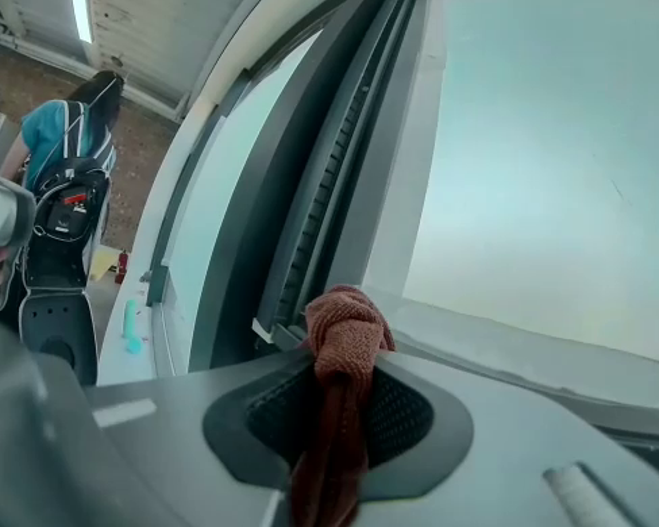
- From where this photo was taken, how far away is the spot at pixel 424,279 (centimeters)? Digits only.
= 17.0
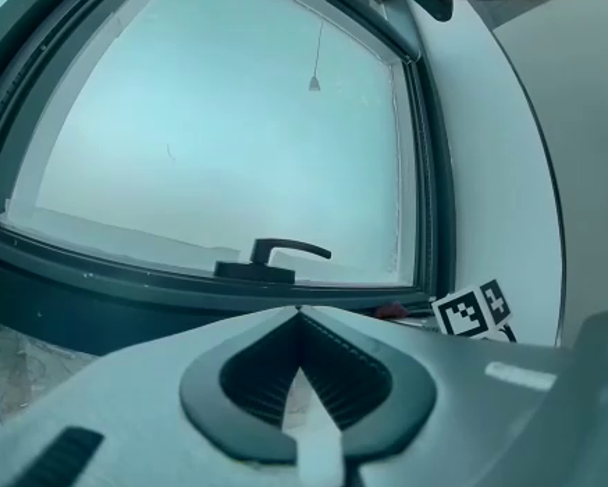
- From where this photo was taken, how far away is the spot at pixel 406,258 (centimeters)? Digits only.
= 50.9
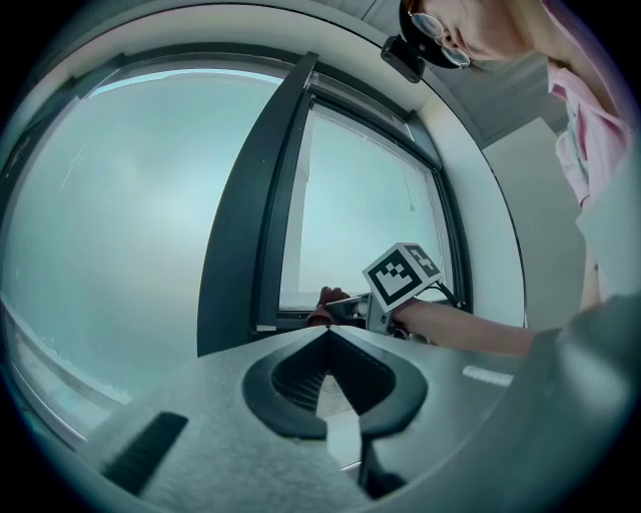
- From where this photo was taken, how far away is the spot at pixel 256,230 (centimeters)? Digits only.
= 22.5
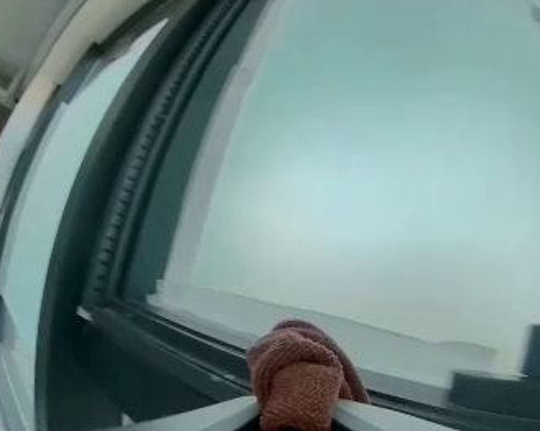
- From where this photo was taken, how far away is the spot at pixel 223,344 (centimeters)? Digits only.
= 17.6
